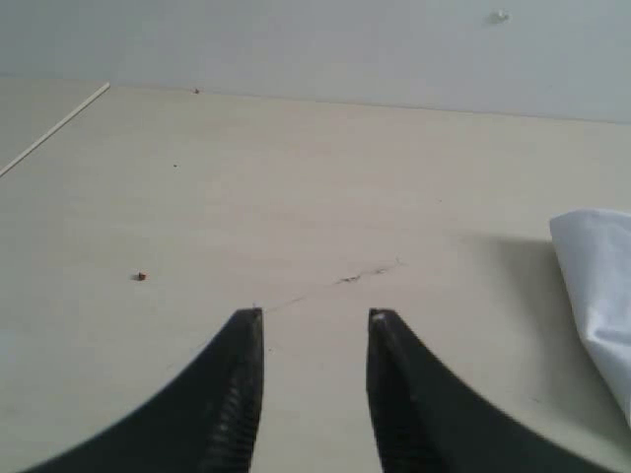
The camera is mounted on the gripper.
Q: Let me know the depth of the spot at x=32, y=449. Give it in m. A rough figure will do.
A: 0.27 m.
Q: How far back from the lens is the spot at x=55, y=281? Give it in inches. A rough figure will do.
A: 15 in.
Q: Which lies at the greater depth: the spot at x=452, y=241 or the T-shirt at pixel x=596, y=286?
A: The spot at x=452, y=241.
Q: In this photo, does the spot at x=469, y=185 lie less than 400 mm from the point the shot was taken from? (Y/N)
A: N.
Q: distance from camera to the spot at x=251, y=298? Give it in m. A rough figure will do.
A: 0.37 m.
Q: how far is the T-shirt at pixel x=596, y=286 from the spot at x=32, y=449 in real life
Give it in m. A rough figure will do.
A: 0.38 m.
